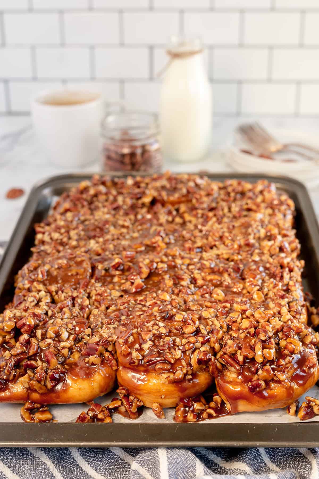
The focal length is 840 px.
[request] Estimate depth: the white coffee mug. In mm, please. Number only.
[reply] 1144
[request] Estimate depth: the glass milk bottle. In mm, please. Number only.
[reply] 1142
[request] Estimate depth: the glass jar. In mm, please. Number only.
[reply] 1085
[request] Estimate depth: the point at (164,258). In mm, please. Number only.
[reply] 863
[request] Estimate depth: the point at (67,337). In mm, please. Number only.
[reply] 785
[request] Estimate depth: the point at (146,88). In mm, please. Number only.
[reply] 1306
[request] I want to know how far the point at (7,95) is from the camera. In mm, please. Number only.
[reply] 1329
